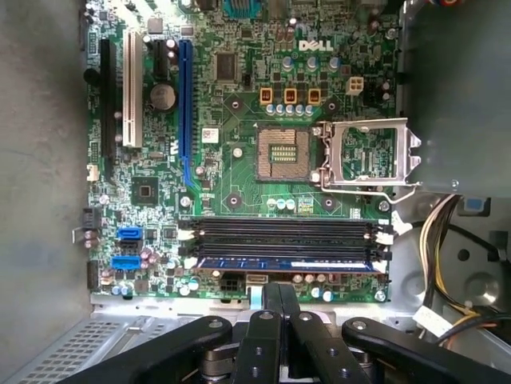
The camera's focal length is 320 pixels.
gripper aperture needed for the square open processor socket at [281, 154]? I need it in m. Answer: 0.040 m.
How far away from the viewer does the square open processor socket at [281, 154] sit? I need it in m. Answer: 0.247 m.
Can you tell how far the ram at [285, 262] is from the camera? I need it in m. Answer: 0.236 m.
Depth to the glossy green motherboard at [240, 168], please. I need it in m. Answer: 0.250 m.
